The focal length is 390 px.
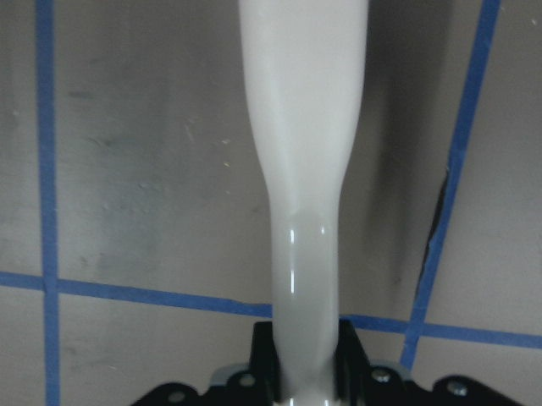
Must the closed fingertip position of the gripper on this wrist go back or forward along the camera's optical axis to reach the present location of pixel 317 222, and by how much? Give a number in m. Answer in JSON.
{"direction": "back", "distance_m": 0.034}

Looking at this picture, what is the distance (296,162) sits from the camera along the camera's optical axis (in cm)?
12.4

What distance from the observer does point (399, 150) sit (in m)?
0.228

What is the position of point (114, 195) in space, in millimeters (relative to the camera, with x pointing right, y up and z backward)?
(-97, 3, -235)

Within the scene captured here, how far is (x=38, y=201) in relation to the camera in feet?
0.773

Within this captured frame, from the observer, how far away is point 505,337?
0.864 feet

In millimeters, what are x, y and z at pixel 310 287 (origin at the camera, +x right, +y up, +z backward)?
(11, -28, -126)

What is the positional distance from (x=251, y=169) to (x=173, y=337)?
0.126 m

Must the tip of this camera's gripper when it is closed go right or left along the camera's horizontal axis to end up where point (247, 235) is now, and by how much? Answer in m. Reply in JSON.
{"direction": "left", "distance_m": 0.028}

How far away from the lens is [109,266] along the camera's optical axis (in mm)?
247

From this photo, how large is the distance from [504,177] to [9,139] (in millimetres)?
292

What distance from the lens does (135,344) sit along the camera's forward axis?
26.2cm

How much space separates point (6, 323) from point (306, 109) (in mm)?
256

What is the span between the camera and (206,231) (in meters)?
0.242

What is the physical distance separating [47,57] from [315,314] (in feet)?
0.657

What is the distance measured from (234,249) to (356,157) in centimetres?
9.4

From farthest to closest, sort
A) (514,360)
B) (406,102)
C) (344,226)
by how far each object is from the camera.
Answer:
(514,360) > (344,226) > (406,102)

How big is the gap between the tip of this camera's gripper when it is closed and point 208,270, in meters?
0.105

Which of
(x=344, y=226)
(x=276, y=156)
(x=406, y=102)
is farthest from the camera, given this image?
(x=344, y=226)

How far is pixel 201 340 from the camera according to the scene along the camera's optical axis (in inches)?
10.29

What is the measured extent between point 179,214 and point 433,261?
162mm

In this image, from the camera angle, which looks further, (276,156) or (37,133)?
(37,133)

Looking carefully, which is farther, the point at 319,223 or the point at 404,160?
the point at 404,160

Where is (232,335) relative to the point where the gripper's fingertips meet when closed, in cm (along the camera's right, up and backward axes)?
(-4.0, -3.0, -10.1)

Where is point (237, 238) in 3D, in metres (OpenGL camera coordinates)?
(-0.024, -0.024, -0.243)

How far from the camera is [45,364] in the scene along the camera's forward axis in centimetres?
26.5

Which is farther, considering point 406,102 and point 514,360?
point 514,360
